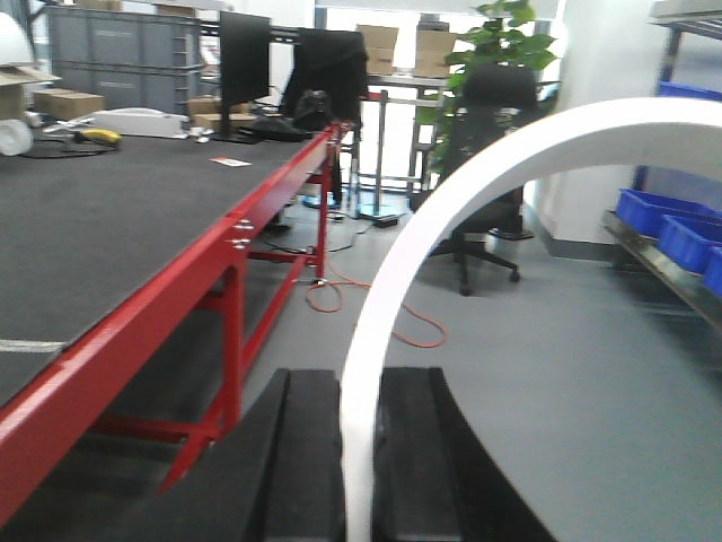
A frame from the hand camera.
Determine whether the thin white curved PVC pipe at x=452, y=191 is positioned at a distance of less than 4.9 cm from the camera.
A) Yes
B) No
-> B)
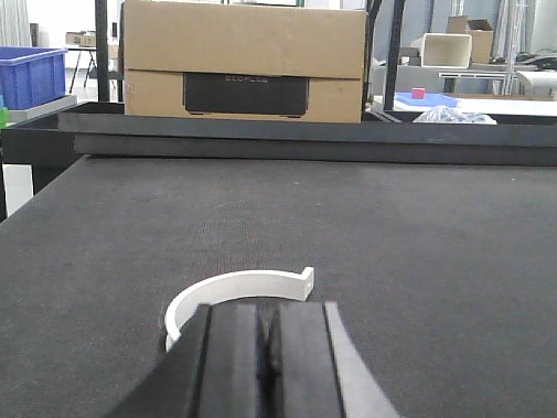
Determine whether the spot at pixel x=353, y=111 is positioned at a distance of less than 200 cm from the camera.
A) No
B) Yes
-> B)
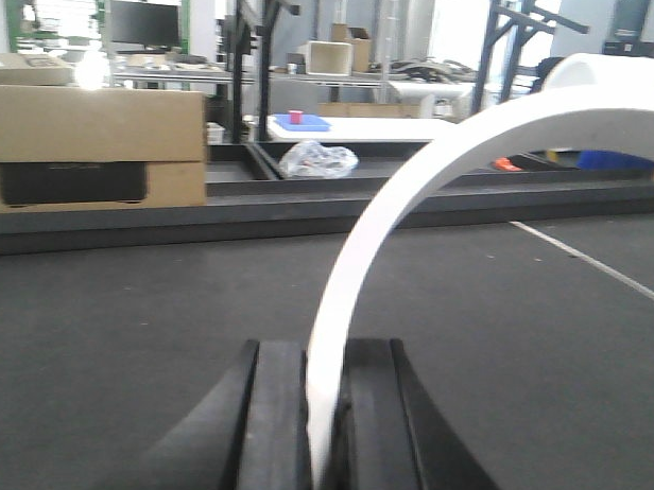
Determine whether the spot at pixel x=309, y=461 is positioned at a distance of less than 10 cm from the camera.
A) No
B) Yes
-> B)
